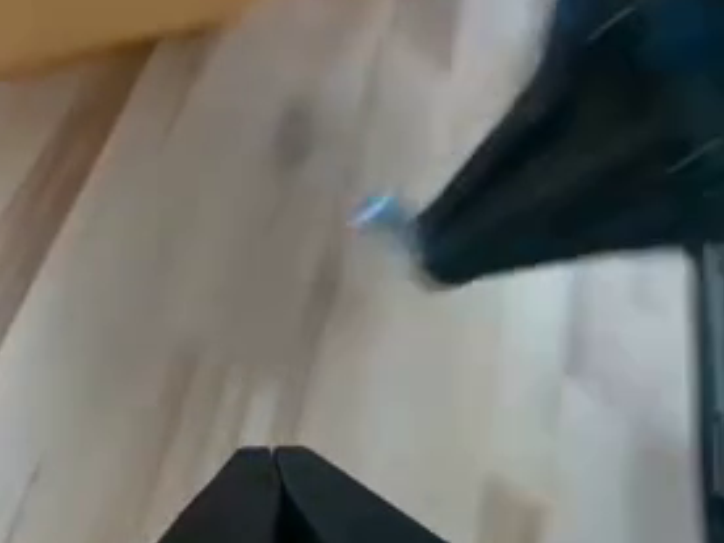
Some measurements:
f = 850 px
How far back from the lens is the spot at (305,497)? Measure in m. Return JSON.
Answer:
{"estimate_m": 0.087}
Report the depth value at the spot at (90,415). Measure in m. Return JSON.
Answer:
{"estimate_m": 0.230}
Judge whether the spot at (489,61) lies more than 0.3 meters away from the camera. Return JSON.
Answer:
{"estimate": true}
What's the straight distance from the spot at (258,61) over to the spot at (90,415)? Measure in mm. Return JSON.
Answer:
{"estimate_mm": 172}
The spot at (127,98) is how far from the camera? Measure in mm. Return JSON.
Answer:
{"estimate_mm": 290}
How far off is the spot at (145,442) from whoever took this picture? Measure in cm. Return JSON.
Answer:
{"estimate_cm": 23.8}
